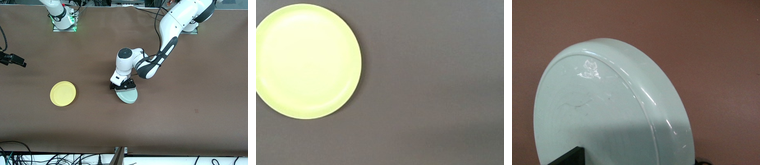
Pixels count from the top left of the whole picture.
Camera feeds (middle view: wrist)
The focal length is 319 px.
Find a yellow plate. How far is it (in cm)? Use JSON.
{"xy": [303, 60], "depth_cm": 52.5}
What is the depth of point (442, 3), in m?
0.500
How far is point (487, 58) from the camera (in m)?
0.512
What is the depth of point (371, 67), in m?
0.527
